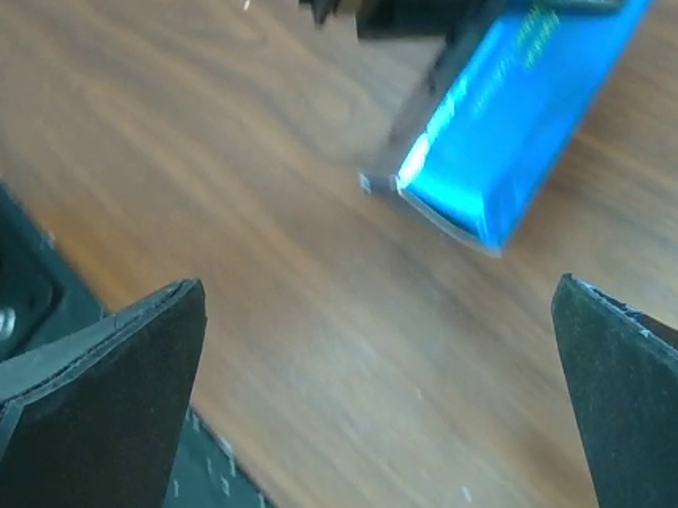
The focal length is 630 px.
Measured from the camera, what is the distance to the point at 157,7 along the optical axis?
1.383ft

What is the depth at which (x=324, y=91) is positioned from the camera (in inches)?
14.17

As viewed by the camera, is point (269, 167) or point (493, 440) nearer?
point (493, 440)

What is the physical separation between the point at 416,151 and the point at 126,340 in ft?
0.354

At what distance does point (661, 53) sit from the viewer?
29.7 cm

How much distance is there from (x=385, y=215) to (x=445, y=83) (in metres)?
0.140

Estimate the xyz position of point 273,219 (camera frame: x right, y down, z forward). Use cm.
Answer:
(-3.6, -1.9, 35.1)

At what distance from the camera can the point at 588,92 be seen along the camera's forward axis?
19.4cm

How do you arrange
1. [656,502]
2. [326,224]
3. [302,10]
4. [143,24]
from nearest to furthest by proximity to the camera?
[656,502]
[326,224]
[302,10]
[143,24]

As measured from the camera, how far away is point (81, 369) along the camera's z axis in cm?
9.5

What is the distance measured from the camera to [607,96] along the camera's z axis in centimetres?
30.1

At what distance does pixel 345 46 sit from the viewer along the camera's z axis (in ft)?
1.187

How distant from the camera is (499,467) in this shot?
0.282 metres

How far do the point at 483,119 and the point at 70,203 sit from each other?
1.000 feet

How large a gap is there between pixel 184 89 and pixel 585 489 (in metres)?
0.317

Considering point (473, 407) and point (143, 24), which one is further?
point (143, 24)

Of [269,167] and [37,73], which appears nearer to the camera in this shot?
[269,167]

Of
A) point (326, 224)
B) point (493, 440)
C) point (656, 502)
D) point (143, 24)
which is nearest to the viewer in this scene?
point (656, 502)

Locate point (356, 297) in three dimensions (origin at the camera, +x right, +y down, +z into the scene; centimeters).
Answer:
(0.9, 2.2, 32.4)

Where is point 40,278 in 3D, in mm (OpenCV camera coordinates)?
(-178, 14, 387)

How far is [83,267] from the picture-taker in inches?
15.36

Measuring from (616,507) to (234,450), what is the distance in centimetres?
24.7

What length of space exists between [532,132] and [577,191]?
11.8cm
